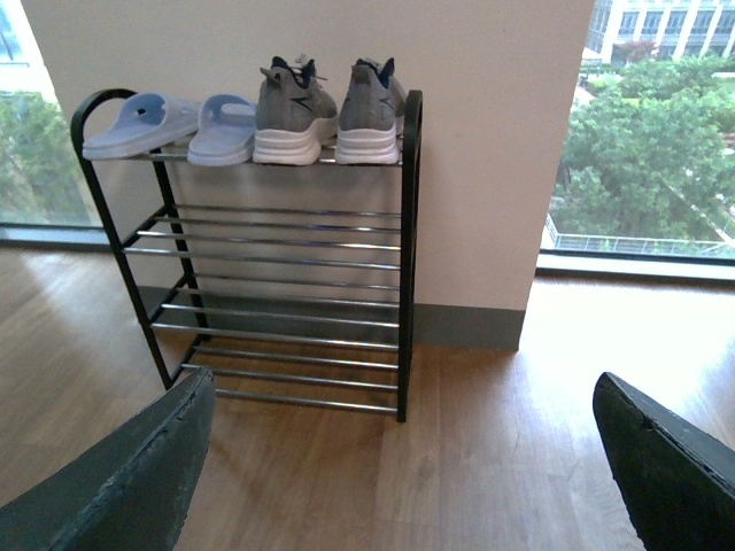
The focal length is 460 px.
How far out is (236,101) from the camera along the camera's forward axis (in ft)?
2.217

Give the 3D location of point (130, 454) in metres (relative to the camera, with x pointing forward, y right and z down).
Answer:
(0.071, -0.037, 0.027)

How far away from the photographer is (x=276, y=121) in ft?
1.949

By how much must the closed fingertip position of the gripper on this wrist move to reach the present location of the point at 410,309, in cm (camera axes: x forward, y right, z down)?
(67.5, 6.4, 2.6)

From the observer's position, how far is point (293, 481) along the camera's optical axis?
805 mm

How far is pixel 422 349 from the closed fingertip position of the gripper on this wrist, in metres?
0.983

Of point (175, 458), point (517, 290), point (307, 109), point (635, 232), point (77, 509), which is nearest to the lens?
point (77, 509)

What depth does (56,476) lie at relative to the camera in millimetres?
64

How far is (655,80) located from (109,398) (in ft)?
4.531

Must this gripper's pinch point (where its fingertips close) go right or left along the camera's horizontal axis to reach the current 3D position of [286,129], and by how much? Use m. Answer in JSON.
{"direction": "left", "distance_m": 0.114}

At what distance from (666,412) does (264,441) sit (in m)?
0.876

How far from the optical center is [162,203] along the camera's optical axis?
0.961 metres

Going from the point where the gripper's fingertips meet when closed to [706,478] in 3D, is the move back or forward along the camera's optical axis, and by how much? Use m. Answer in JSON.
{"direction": "back", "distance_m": 0.030}

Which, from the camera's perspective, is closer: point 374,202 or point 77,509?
point 77,509

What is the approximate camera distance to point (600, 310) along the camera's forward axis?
117.9cm

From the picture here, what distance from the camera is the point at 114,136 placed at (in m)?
0.655

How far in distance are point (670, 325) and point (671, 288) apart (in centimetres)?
17.9

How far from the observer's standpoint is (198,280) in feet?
3.461

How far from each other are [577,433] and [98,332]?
1.132 meters

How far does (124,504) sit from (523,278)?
0.956m

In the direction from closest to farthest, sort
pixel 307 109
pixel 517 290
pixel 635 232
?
pixel 307 109 < pixel 517 290 < pixel 635 232

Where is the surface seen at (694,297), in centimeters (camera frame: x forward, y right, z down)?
(121.8, 87.7, 4.6)

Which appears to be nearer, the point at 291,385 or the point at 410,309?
the point at 410,309

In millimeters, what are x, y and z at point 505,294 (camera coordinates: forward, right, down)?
(976, 294, 29)

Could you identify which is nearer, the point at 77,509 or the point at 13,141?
the point at 77,509

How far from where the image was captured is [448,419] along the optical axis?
910mm

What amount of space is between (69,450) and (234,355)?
35.9 centimetres
